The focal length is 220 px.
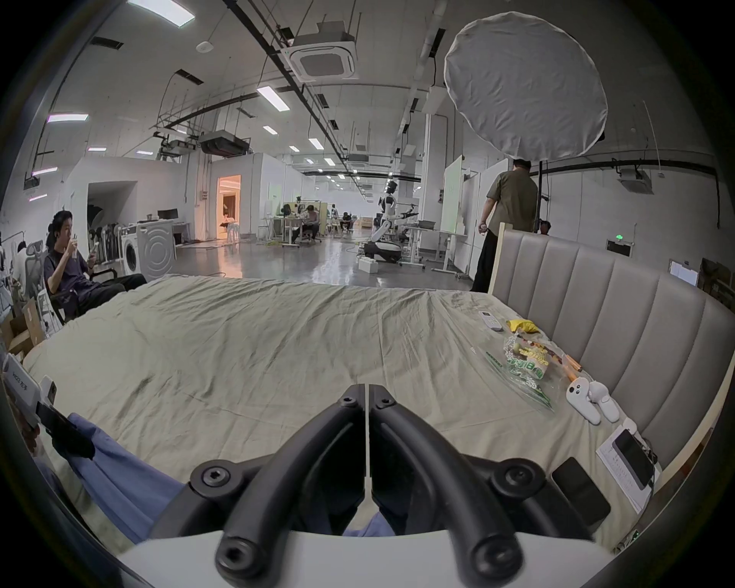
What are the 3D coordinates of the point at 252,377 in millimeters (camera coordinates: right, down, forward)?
(-237, 171, 388)

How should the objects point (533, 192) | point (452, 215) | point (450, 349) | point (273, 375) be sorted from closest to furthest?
point (273, 375), point (450, 349), point (533, 192), point (452, 215)

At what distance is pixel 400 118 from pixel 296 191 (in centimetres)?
409.4

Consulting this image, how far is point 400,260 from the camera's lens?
426.0 cm

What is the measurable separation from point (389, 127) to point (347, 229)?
3697 mm

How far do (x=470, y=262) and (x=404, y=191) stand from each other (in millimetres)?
4019

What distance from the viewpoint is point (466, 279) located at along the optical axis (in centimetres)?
342.3

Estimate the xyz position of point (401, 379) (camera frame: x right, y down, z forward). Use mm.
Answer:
(72, 181, 433)

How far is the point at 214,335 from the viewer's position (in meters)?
0.498

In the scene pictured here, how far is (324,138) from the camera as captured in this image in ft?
19.234

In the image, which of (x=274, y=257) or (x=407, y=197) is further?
(x=407, y=197)

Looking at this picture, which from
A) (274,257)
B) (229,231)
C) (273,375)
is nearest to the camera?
(273,375)

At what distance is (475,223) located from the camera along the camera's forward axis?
3079mm

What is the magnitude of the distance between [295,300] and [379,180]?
21.830 feet

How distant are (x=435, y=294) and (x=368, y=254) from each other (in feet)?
10.396

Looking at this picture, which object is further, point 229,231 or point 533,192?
point 229,231

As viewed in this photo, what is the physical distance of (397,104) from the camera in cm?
455.0

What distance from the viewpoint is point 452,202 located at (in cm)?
360.5

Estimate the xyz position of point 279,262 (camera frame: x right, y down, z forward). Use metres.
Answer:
(-1.574, -0.562, 3.643)

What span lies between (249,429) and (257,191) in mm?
7168

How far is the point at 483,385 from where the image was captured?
41.2 cm

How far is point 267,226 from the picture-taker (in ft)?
19.754

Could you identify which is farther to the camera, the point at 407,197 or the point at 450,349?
the point at 407,197
